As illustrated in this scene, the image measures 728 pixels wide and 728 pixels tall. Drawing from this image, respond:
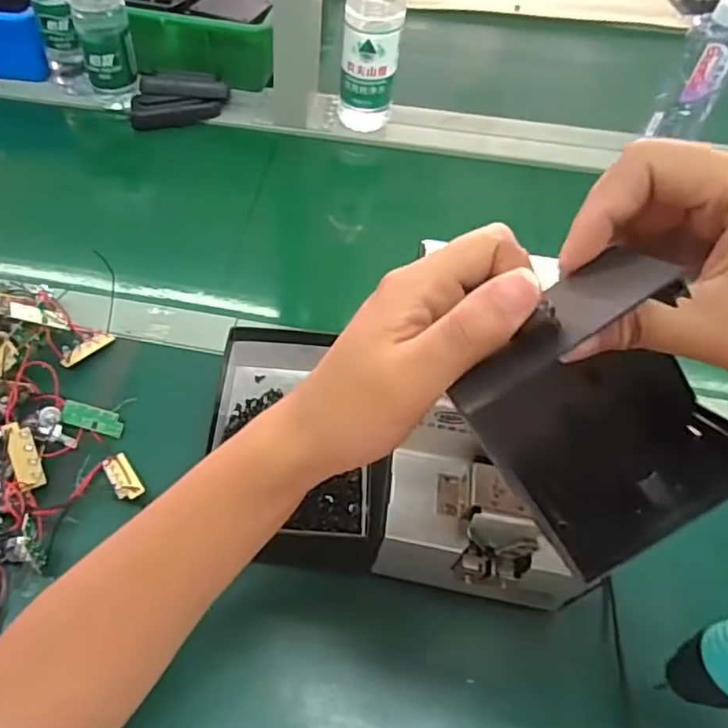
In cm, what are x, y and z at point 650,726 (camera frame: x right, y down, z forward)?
(16.4, 20.9, 40.1)

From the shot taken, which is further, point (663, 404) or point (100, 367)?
point (100, 367)

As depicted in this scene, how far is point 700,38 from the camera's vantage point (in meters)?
0.633

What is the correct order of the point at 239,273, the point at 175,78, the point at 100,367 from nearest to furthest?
the point at 100,367 < the point at 175,78 < the point at 239,273

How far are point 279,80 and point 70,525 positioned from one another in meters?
0.515

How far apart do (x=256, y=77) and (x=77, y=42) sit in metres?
0.220

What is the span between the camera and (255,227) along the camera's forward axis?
0.860 meters

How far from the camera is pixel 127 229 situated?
873 mm

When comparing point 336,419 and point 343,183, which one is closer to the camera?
point 336,419

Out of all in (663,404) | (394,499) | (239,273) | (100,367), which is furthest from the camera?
(239,273)

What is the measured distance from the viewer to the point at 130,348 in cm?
51.5

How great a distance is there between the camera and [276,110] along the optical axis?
2.320ft

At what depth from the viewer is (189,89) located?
701mm

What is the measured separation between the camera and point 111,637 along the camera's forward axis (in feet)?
0.914

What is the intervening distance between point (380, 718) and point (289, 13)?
0.623 m

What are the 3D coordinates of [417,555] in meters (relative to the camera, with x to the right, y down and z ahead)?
(0.031, 0.118, 0.400)

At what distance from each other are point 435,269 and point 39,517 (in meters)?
0.336

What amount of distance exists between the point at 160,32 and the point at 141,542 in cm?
66.9

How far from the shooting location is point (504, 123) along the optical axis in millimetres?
768

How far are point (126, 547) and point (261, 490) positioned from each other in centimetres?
8.2

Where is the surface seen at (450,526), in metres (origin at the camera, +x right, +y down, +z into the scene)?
(0.048, 0.093, 0.375)

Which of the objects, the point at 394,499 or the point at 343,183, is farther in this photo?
the point at 343,183

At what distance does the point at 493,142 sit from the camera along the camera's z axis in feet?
2.471
